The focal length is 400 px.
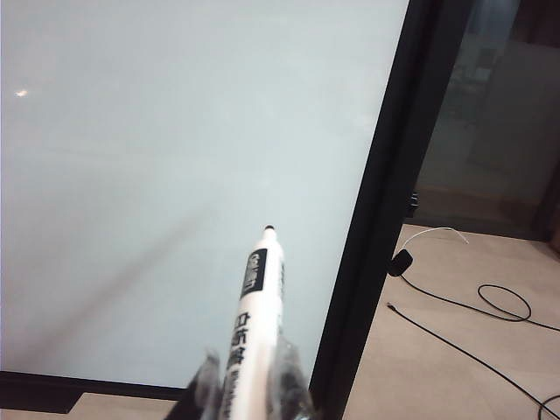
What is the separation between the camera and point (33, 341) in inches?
13.64

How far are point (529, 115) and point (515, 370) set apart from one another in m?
1.508

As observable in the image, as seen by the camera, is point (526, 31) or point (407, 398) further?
point (526, 31)

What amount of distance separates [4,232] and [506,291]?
2204 millimetres

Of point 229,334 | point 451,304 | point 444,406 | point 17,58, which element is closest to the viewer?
point 17,58

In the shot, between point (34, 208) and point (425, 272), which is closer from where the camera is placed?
point (34, 208)

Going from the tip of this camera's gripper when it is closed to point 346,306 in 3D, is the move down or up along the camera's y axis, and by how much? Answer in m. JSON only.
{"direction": "down", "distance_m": 0.048}

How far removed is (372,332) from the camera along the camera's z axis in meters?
1.538

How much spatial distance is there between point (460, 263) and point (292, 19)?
2.217 m

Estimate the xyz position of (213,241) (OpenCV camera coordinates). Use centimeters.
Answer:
(-5.7, 2.7, 31.7)

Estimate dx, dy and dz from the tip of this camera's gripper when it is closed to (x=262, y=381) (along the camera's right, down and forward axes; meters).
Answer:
(0.004, 0.004, -0.001)

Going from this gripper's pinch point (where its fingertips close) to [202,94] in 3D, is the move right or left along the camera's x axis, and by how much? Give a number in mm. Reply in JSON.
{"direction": "left", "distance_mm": 47}

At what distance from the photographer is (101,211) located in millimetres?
301

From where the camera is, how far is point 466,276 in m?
2.091

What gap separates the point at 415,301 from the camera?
1791 millimetres

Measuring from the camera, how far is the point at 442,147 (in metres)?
2.358

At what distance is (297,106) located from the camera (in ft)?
0.911

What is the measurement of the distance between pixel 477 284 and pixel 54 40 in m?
2.161

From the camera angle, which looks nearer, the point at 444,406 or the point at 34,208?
the point at 34,208

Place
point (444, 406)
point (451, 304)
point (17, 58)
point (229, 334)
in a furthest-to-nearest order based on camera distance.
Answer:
1. point (451, 304)
2. point (444, 406)
3. point (229, 334)
4. point (17, 58)

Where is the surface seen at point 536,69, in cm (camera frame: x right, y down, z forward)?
(139.2, -77.0, 220.5)

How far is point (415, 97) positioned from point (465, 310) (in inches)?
70.01

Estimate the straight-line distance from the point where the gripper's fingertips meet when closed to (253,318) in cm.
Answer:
2.2

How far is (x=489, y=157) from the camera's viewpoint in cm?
240.7

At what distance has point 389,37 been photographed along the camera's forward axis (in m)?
0.263

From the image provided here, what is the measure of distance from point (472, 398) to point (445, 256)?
103.9cm

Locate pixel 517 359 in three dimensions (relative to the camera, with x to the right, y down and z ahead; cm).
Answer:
(90.6, 58.6, 155.5)
